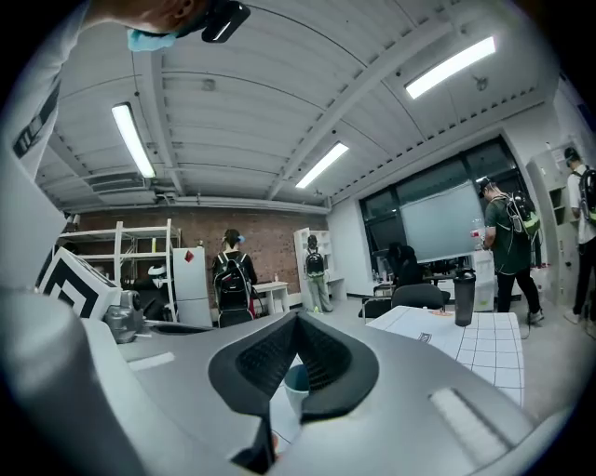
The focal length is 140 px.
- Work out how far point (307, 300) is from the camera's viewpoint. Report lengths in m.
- The camera is 3.153 m from point (307, 300).
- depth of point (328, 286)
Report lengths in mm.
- Roughly 3775 mm.
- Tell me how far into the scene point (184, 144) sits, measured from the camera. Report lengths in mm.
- Approximately 1456 mm.
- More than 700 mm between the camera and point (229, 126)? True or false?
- True
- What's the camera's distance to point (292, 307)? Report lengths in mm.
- 3276 mm or so.
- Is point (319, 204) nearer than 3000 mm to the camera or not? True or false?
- False
